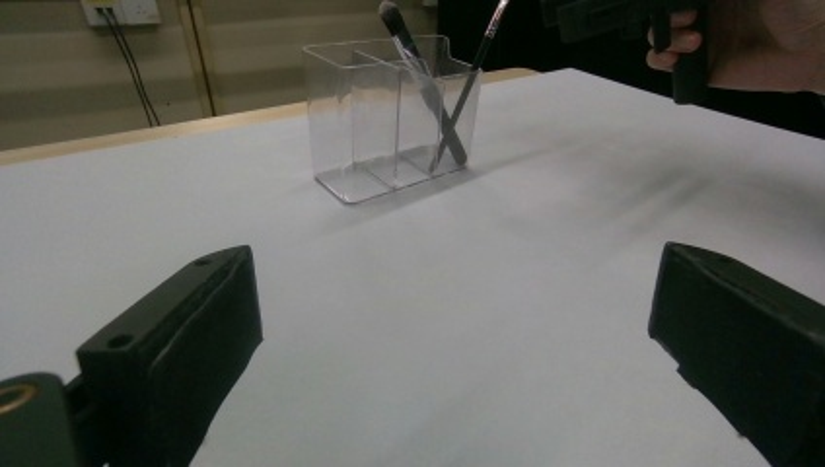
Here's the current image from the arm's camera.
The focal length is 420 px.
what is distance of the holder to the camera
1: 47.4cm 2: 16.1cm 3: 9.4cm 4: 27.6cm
4
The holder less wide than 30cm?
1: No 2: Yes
2
